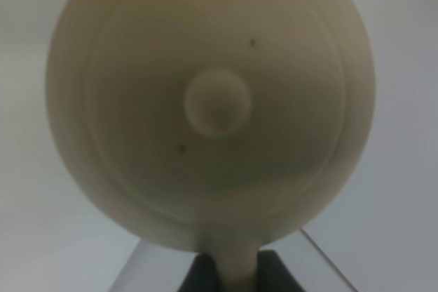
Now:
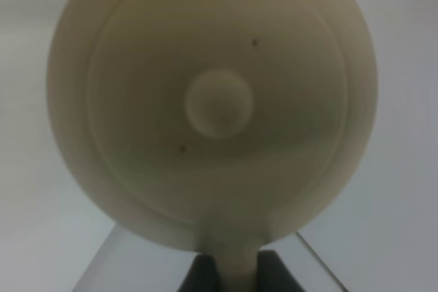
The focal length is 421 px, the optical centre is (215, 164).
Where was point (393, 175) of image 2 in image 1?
[412, 188]
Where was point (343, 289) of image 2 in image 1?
out of view
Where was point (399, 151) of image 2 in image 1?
[417, 164]
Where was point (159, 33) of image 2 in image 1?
[176, 56]
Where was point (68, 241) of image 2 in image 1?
[93, 260]
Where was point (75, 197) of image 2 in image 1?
[99, 216]
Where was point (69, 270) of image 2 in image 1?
[94, 289]
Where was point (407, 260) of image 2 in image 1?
[430, 274]
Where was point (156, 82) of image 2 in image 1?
[175, 102]
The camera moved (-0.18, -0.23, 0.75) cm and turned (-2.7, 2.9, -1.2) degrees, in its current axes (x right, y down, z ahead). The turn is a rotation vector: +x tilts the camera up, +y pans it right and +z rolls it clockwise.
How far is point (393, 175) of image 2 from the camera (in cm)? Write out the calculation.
Match in image 1: (412, 188)
Lens distortion: small
With the camera's turn undone = (412, 188) rotated by (2.7, -2.9, 1.2) degrees = (386, 172)
Shift in x = 386 − 393 = -7 px, too small to triangulate
Estimated depth ≈ 29.1 cm
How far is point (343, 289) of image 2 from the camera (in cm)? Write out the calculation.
Match in image 1: out of view, so can't triangulate
Estimated depth ≈ 32.6 cm
